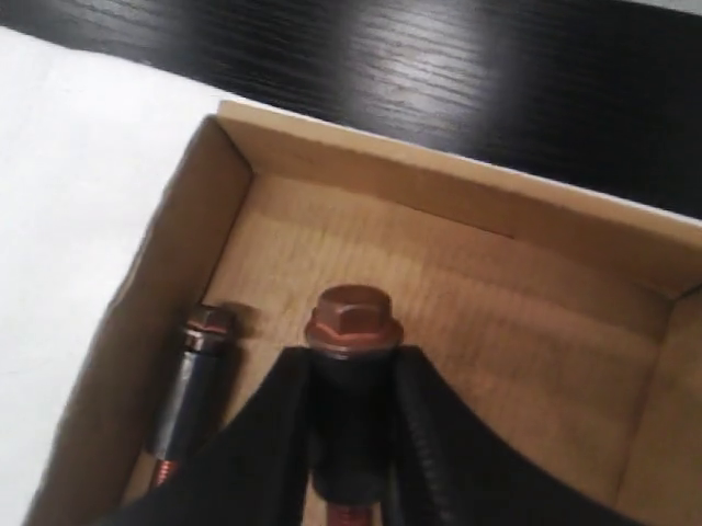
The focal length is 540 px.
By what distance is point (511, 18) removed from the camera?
20.4cm

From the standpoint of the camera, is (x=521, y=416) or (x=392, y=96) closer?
(x=521, y=416)

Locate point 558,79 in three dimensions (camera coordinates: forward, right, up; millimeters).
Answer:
(195, 74, 58)

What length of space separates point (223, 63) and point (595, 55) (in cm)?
14.4

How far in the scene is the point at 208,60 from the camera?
224 millimetres

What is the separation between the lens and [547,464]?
0.165m

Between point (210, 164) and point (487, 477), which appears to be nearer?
point (487, 477)

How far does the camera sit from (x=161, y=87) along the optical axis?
0.729ft

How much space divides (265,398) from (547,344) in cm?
11.2

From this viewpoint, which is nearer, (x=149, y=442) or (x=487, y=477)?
(x=487, y=477)

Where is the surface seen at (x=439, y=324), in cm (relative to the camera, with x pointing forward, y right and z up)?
(18.0, 2.9, -2.9)

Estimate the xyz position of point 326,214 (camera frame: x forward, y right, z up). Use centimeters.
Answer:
(19.5, -1.0, 0.9)

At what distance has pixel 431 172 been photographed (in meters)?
0.163

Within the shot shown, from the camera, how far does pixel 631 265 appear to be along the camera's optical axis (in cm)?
16.8

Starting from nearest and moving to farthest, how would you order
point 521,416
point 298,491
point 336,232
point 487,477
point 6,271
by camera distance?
point 487,477, point 298,491, point 521,416, point 336,232, point 6,271

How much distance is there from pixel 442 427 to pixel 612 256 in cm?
11.0

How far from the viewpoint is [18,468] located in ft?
0.651

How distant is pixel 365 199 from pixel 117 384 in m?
0.105

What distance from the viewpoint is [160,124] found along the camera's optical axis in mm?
218

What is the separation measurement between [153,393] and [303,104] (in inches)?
4.80

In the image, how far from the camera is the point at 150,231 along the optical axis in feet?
0.569

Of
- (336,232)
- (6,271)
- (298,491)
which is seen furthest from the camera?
(6,271)

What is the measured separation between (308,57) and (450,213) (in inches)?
3.46
